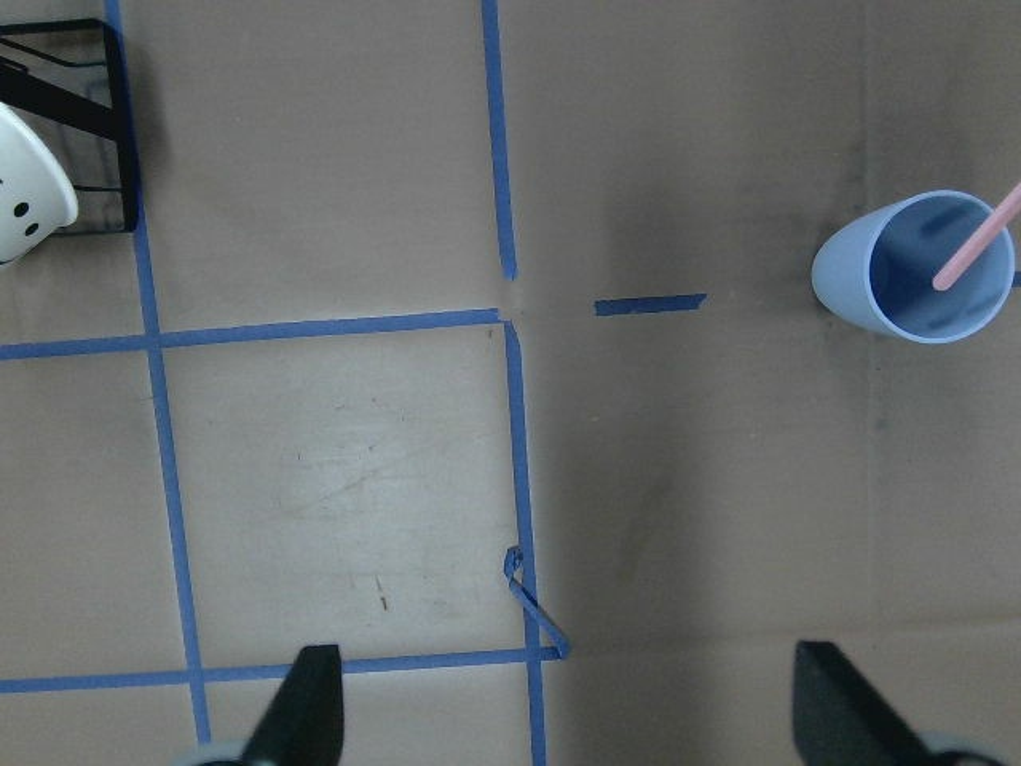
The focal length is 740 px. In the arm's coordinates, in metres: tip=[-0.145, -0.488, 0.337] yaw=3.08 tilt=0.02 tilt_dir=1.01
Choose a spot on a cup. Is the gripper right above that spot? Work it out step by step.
Cup: at (852, 283)
Where the gripper would land: (537, 410)
Error right in the image ≈ 0.170 m
Error up in the image ≈ 0.082 m
Image right, in the arm's axes = (cos(yaw), sin(yaw)) = (cos(3.08), sin(3.08)) = (-0.998, 0.062)
Image up, in the arm's axes = (-sin(yaw), cos(yaw)) = (-0.062, -0.998)
Move = error right × image right + error up × image up = 0.170 × (-0.998, 0.062) + 0.082 × (-0.062, -0.998) = (-0.175, -0.071) m
New position = tip + move = (-0.145, -0.488) + (-0.175, -0.071) = (-0.320, -0.559) m
Distance to move = √((-0.175)² + (-0.071)²) = 0.189 m
Lined up (within 0.02 m)? 0.189 ≥ 0.02, so no
